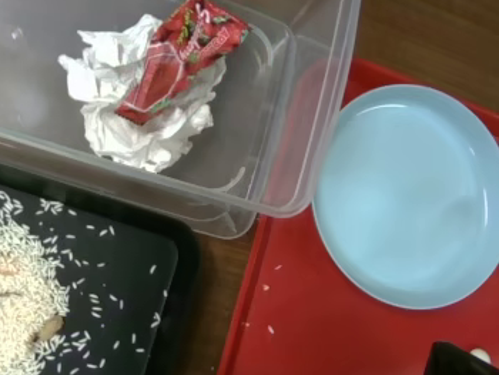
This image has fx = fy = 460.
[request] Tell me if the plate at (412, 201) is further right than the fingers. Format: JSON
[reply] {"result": true}
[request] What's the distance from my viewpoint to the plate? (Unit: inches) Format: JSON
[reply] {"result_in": 15.5}
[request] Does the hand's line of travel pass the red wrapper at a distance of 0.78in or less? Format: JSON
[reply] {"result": false}
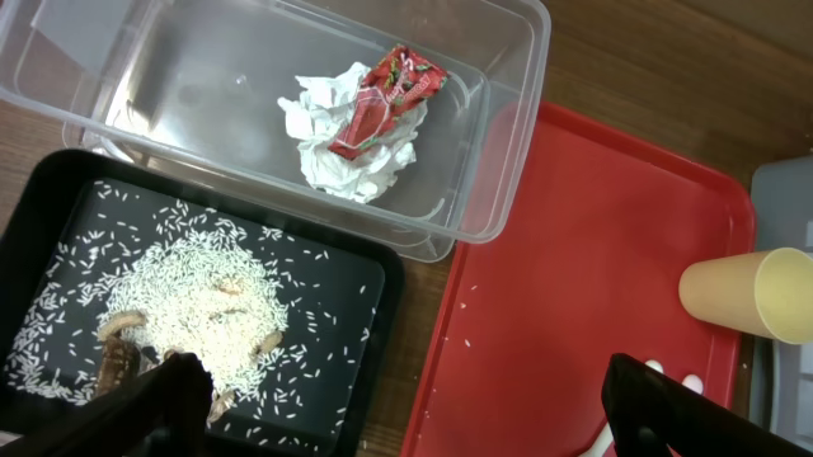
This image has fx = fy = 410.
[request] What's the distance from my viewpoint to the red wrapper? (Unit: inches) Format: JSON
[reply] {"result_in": 13.9}
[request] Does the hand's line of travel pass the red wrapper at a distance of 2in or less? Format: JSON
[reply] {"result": true}
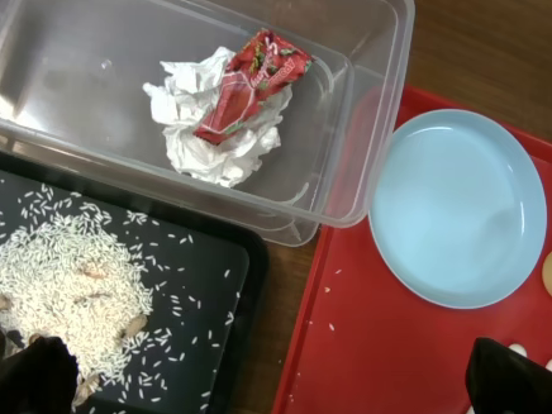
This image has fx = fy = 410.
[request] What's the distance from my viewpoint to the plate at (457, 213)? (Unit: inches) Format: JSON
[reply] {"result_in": 15.5}
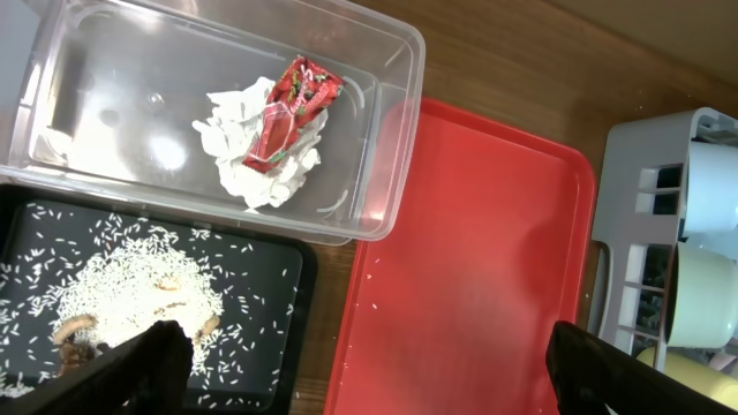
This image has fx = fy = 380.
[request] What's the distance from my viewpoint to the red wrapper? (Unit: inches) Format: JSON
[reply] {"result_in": 14.3}
